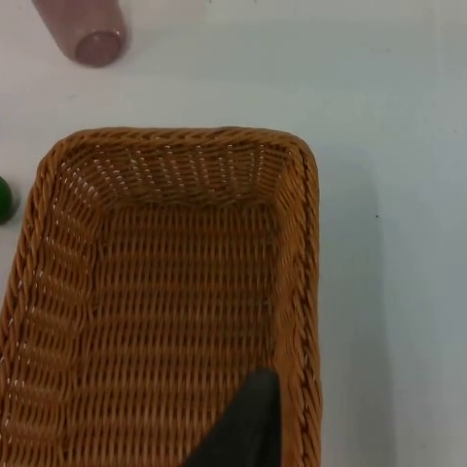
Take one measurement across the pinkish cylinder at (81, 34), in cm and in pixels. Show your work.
True span: about 6.4 cm
Edge pixels: (51, 34), (126, 34)
Span in the image = 126 - 51 = 75 px
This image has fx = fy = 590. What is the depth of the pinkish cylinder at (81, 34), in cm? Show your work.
Depth = focal length * true span / span in the image = 590 * 6.4 / 75 = 50.3 cm
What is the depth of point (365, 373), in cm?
41.1
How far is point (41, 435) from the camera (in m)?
0.376
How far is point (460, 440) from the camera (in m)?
0.390
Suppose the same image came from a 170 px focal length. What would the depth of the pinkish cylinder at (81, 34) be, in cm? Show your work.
Depth = focal length * true span / span in the image = 170 * 6.4 / 75 = 14.5 cm
